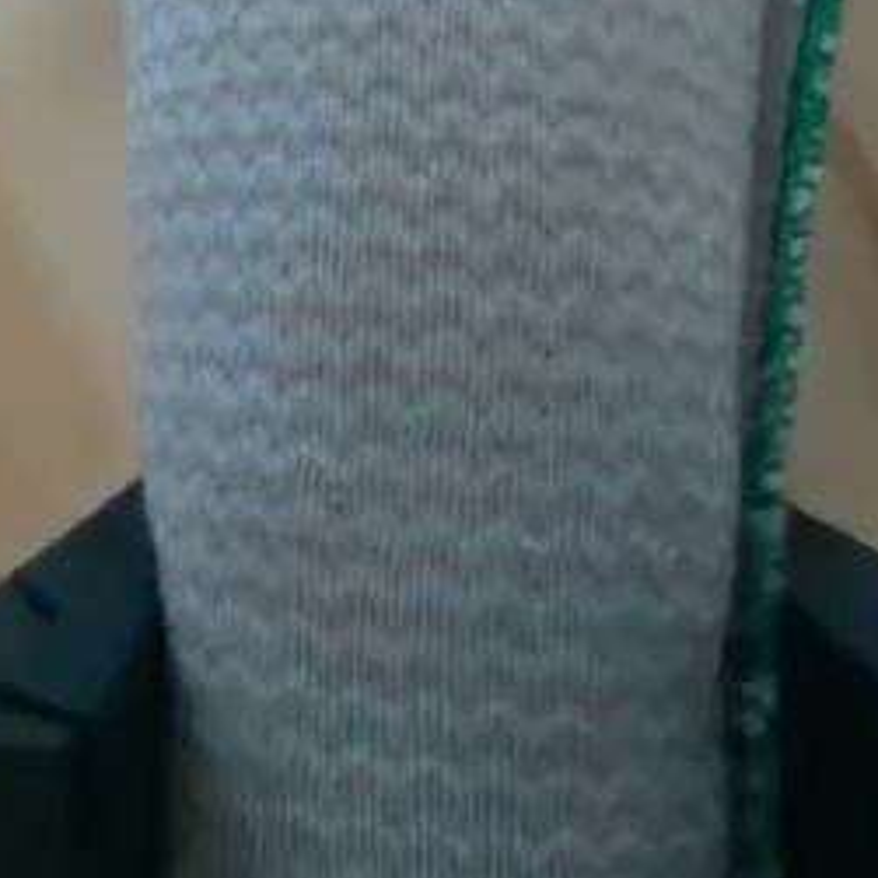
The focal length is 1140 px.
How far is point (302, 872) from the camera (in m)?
0.07
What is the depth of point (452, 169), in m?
0.07
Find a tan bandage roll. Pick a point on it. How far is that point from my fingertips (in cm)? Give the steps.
Where the fingertips would meet: at (456, 492), depth ≈ 10.9 cm
Tan bandage roll: at (456, 306), depth ≈ 6.8 cm
Forward = object depth - fingertip depth = 6.8 - 10.9 = -4.1 cm
Right of the fingertips ≈ -0.4 cm
Down from the fingertips ≈ -1.8 cm
Distance = √(forward² + right² + down²) = √((-4.1)² + (-0.4)² + (-1.8)²) = 4.5 cm
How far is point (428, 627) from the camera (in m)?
0.07
